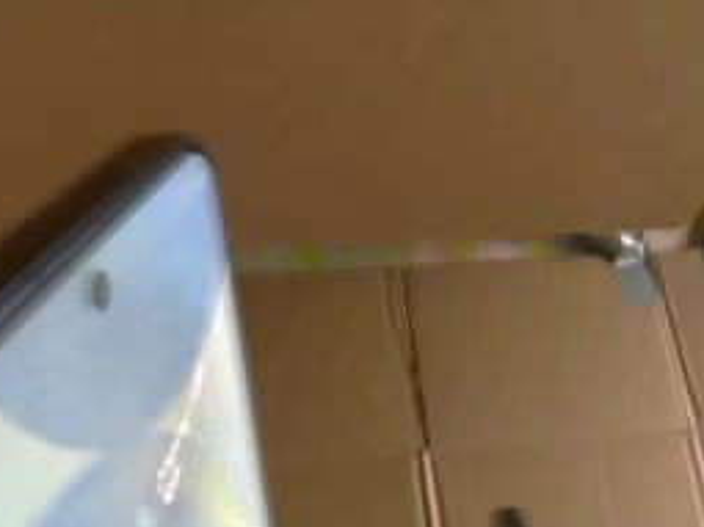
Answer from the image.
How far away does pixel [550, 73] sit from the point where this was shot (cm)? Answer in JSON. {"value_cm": 73.5}
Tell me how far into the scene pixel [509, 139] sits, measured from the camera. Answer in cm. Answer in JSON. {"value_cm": 82.8}
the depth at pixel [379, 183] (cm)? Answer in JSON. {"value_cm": 87.6}
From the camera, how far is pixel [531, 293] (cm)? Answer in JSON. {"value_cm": 108.2}
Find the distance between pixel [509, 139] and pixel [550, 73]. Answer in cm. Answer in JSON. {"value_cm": 10.3}
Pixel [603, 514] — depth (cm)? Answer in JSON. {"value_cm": 99.7}
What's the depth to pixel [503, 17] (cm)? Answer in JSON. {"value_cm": 66.0}
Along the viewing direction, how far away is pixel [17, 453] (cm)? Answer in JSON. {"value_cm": 6.1}
